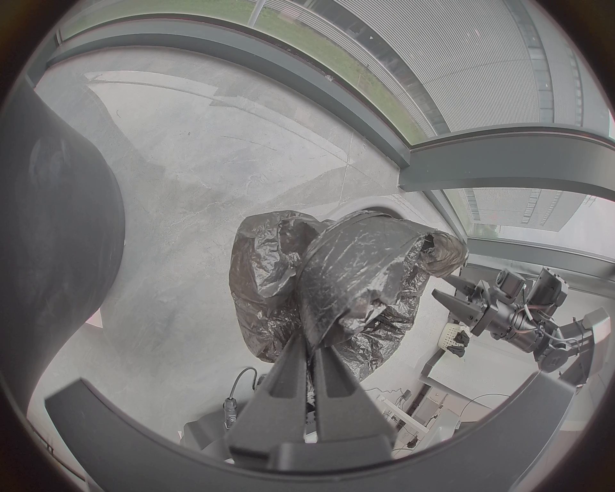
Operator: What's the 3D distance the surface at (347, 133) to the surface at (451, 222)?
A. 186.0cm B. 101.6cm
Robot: B
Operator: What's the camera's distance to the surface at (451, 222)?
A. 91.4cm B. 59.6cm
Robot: A
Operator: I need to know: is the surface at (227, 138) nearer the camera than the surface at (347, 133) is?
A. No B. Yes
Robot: B
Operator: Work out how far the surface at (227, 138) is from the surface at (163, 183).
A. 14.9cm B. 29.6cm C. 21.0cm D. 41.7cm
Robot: A
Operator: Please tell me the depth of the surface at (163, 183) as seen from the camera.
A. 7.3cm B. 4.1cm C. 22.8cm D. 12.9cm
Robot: C
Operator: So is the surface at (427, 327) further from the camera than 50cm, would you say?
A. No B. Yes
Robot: B
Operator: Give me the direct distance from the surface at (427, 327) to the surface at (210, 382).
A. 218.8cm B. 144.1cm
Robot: B
